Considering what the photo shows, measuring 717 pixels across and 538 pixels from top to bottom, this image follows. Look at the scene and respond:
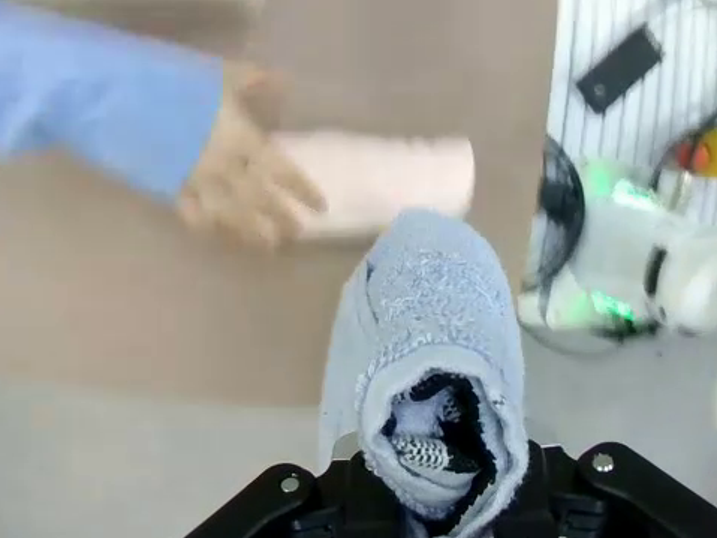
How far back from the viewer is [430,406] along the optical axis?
0.111m

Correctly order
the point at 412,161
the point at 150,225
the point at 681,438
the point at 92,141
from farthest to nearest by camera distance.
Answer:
the point at 681,438, the point at 150,225, the point at 412,161, the point at 92,141

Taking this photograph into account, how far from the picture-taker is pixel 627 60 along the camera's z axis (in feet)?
2.084

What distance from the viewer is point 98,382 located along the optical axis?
0.529m

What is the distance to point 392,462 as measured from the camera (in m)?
0.098

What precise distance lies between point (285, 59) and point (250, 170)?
7.18 inches

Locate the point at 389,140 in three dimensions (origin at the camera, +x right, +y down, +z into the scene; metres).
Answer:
(0.029, -0.122, 0.503)

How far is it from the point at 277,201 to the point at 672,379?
56.20 inches

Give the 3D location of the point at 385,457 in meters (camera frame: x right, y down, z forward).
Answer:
(0.005, 0.036, 0.099)

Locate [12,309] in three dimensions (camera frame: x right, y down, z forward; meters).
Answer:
(-0.372, 0.047, 0.500)

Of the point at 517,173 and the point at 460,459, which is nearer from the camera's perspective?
the point at 460,459

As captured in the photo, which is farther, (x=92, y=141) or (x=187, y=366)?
(x=187, y=366)

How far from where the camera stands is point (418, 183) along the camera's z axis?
43.6cm

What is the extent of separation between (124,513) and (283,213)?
1.611m

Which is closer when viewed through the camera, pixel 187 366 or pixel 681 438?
pixel 187 366

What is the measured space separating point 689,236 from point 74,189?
2.060 feet

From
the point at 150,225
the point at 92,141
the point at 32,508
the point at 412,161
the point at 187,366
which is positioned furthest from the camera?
the point at 32,508

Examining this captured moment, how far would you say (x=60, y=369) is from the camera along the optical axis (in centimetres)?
52.1

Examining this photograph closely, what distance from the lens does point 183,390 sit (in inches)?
21.27

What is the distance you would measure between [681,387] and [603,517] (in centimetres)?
158.2

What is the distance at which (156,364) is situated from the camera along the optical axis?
531 millimetres

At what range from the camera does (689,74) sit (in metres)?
0.662

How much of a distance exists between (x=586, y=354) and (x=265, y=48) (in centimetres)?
116.0
